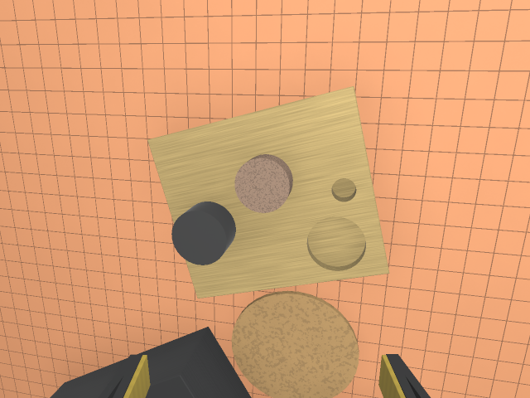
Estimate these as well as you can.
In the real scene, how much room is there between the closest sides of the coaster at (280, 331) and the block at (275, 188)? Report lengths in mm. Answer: roughly 15 millimetres
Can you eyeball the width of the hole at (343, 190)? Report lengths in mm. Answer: roughly 14 millimetres
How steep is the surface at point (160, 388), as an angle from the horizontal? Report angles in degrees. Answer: roughly 0°
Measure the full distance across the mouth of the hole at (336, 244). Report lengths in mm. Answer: roughly 36 millimetres
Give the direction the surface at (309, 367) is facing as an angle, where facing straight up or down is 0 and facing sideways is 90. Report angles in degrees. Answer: roughly 0°
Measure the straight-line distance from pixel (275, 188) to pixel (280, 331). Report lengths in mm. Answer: roughly 122 millimetres
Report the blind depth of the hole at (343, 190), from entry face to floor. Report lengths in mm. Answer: roughly 10 millimetres
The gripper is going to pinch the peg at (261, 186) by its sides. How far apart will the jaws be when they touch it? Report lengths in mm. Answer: roughly 32 millimetres
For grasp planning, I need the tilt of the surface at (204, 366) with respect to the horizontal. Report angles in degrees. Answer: roughly 90°
